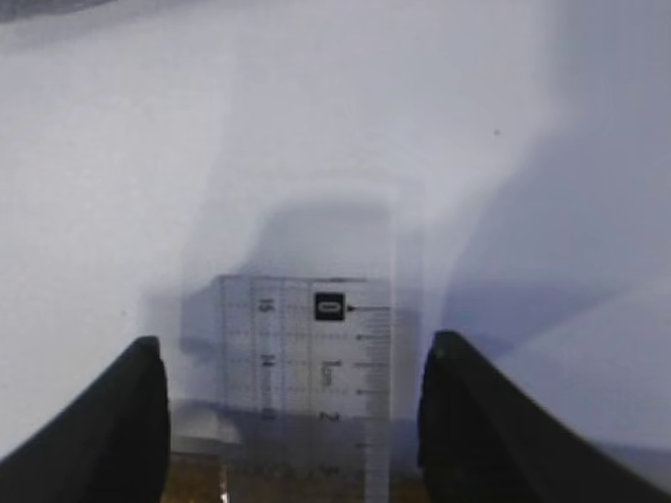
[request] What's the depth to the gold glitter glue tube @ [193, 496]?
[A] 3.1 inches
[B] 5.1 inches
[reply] [B] 5.1 inches
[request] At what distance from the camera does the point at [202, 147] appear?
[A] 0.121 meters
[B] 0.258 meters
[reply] [A] 0.121 meters
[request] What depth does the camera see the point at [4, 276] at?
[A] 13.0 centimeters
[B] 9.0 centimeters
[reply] [A] 13.0 centimeters
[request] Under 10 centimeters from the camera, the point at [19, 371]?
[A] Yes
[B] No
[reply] [B] No
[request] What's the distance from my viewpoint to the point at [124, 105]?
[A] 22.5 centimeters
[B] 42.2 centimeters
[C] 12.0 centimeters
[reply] [C] 12.0 centimeters
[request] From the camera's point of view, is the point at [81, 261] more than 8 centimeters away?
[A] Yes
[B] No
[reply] [A] Yes
